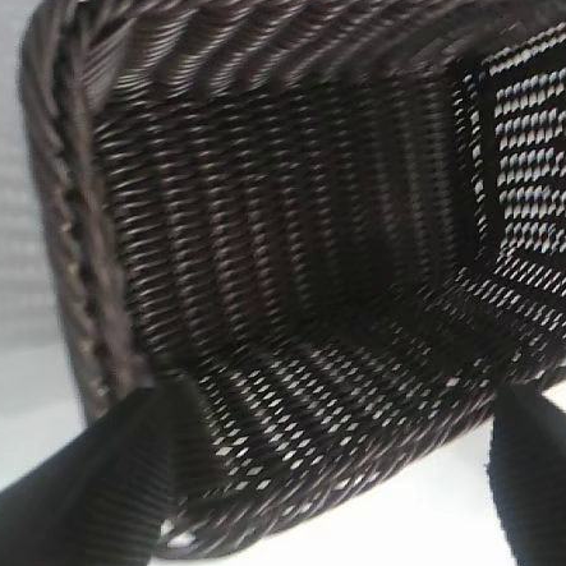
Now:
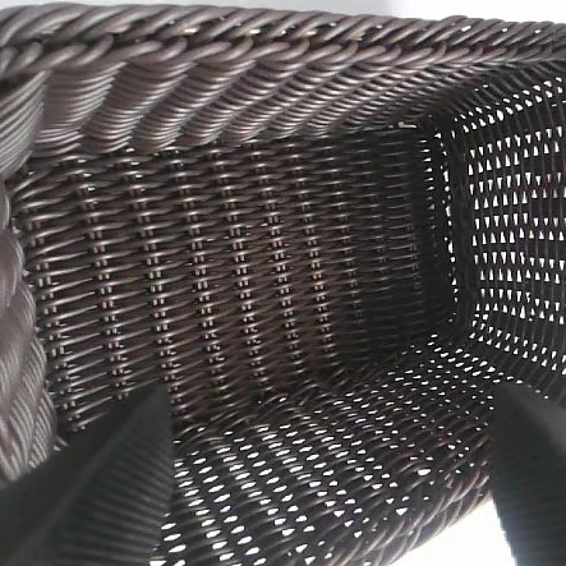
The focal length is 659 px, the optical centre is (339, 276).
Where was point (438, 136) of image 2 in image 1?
[469, 77]
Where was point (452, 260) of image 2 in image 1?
[482, 196]
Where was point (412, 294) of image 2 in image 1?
[443, 229]
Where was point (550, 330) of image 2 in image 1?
out of view
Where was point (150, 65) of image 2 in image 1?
[217, 10]
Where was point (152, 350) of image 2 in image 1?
[211, 277]
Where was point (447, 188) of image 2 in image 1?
[478, 128]
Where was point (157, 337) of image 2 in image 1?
[215, 265]
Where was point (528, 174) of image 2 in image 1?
[552, 111]
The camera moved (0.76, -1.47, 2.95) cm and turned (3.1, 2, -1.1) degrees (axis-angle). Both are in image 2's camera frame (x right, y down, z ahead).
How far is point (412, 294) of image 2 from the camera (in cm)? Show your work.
Match in image 1: (443, 229)
Lens distortion: small
Corrected for the turn = (443, 229) rotated by (-3.1, -2, 1.1) degrees = (420, 267)
Disparity in y = 267 − 294 = -27 px
Pixels from centre = 267 − 276 = -9 px
Depth = (focal length × move down − pixels from centre × move ahead) / disparity = (659 × (-1.47) − (-9) × 2.95) / (-27) = (-968.73 − (-26.55)) / (-27) = -942.18 / (-27) = 34.9 cm
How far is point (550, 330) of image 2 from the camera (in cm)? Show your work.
Match in image 1: out of view, so can't triangulate
Depth by eye ≈ 33.5 cm
